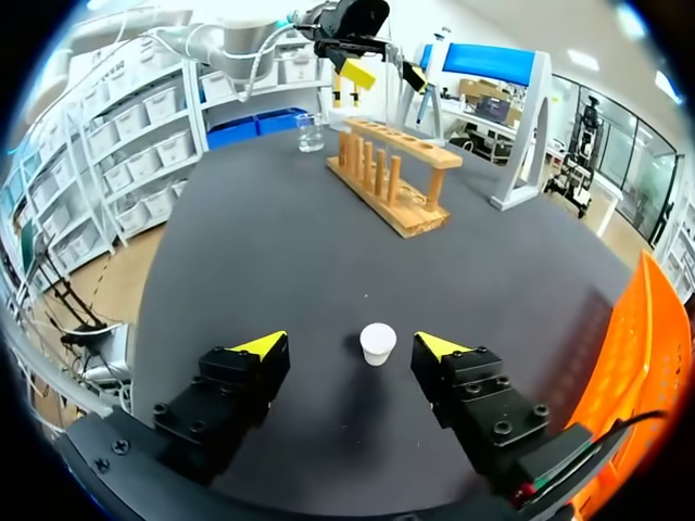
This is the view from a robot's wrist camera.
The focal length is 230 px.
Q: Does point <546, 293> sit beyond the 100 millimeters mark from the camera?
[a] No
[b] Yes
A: [b] Yes
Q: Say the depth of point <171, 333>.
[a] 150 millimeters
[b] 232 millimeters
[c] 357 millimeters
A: [a] 150 millimeters
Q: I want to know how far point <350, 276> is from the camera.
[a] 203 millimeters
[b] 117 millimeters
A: [a] 203 millimeters
